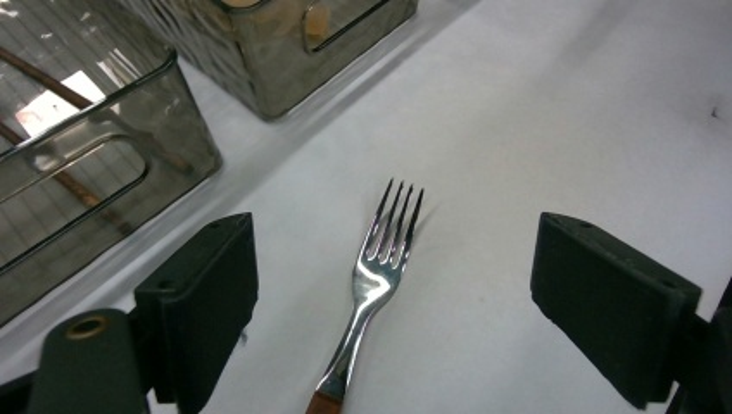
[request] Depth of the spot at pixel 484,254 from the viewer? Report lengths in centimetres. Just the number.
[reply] 19.5
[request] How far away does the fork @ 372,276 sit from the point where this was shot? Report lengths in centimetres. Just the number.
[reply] 18.6
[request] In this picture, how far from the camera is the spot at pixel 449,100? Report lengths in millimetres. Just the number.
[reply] 242
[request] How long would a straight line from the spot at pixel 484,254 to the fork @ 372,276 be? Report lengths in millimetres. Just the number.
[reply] 60
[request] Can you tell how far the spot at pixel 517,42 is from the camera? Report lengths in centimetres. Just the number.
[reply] 26.9
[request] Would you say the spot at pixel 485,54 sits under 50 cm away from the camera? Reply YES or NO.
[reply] YES.
